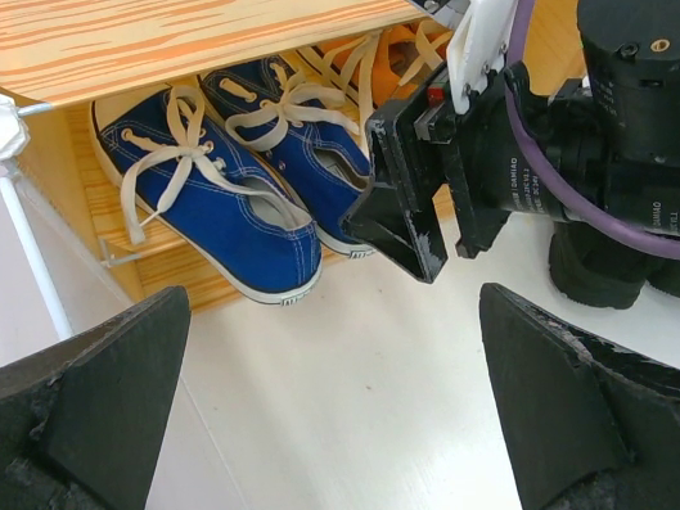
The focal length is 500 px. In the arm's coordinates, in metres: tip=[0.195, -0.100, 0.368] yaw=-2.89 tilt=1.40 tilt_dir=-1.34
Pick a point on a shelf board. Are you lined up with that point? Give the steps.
Shelf board: at (84, 9)
Where the gripper would land if it went straight down: (308, 440)
Error right in the image ≈ -0.123 m
Error up in the image ≈ 0.165 m
Image right, in the arm's axes = (cos(yaw), sin(yaw)) = (cos(-2.89), sin(-2.89)) = (-0.969, -0.249)
Image up, in the arm's axes = (-sin(yaw), cos(yaw)) = (0.249, -0.969)
Move = error right × image right + error up × image up = -0.123 × (-0.969, -0.249) + 0.165 × (0.249, -0.969) = (0.160, -0.129) m
New position = tip + move = (0.195, -0.100) + (0.160, -0.129) = (0.355, -0.229) m
Length of the move = √(0.160² + (-0.129)²) = 0.206 m
Lined up (within 0.02 m)? 0.206 ≥ 0.02, so no
